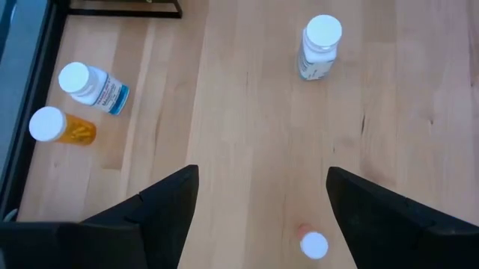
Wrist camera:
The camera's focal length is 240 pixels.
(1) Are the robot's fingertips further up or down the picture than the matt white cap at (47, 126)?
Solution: down
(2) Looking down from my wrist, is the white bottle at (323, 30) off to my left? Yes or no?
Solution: no
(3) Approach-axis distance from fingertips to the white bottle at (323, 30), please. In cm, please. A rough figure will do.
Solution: 20 cm
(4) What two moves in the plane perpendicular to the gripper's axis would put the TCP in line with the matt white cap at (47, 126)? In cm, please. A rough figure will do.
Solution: left 25 cm, down 3 cm
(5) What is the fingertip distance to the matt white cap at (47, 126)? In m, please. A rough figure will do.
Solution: 0.32 m
